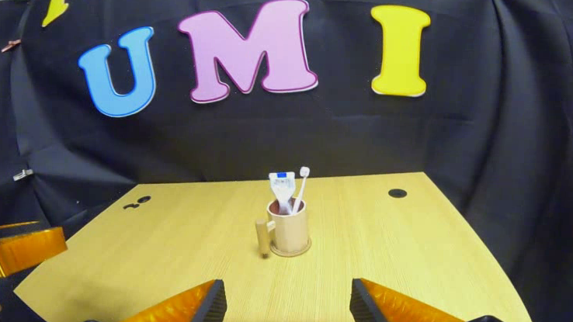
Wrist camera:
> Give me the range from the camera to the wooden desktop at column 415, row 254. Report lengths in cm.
41.3 cm.
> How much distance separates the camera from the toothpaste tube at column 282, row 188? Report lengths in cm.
About 47.5 cm.
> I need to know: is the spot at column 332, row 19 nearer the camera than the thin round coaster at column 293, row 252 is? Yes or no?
no
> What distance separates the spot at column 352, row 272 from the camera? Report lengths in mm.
Depth: 404 mm.
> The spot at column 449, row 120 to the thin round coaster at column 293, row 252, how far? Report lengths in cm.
I get 63.3 cm.
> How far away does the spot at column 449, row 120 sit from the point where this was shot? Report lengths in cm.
64.6 cm, roughly.
